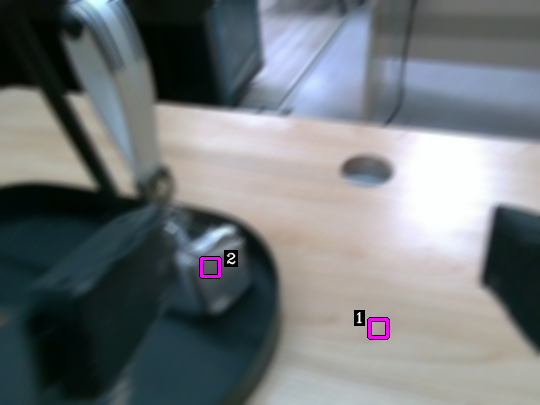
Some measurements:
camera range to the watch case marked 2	219 mm.
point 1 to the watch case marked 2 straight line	112 mm.
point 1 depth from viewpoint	227 mm.
